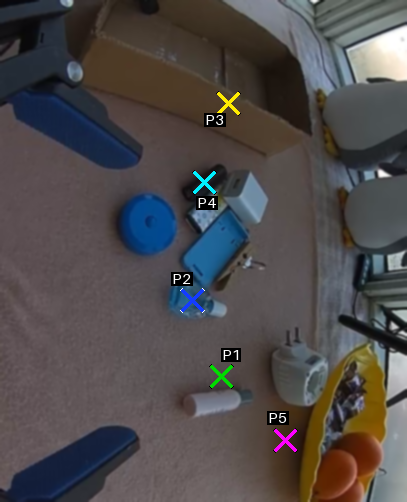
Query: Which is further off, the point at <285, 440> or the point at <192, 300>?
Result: Of the point at <285, 440> and the point at <192, 300>, the more remote from the camera is the point at <285, 440>.
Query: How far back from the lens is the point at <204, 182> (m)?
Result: The point at <204, 182> lies at roughly 0.28 m from the camera.
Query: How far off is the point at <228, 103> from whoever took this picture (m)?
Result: In camera coordinates, the point at <228, 103> has a depth of 0.26 m.
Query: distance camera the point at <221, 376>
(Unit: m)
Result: The estimated depth of the point at <221, 376> from the camera is 0.27 m.
